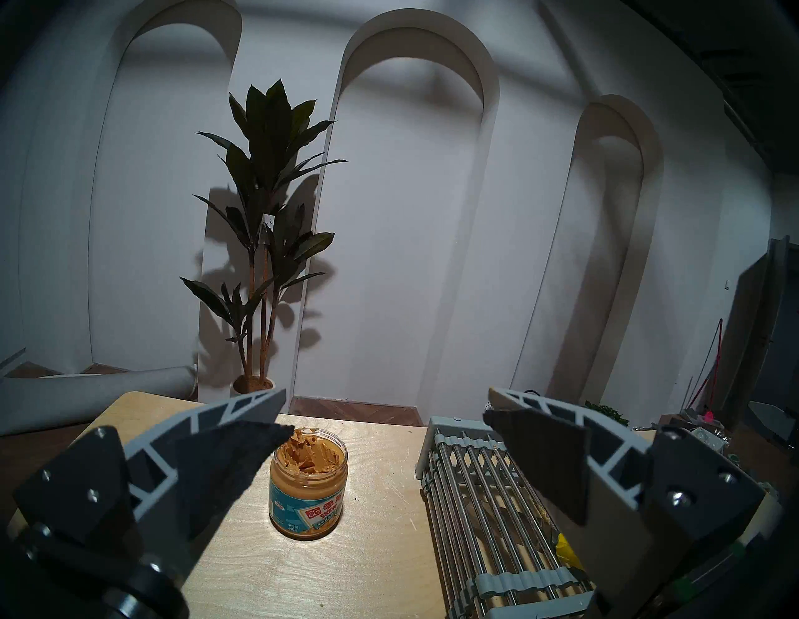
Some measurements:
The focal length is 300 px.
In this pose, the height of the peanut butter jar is 8.4 cm.
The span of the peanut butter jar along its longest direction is 10.8 cm.
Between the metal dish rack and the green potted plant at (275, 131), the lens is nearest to the metal dish rack.
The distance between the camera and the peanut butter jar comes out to 26.9 cm.
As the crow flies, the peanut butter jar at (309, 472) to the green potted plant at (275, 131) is 116.7 cm.
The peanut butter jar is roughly 6.9 cm across.
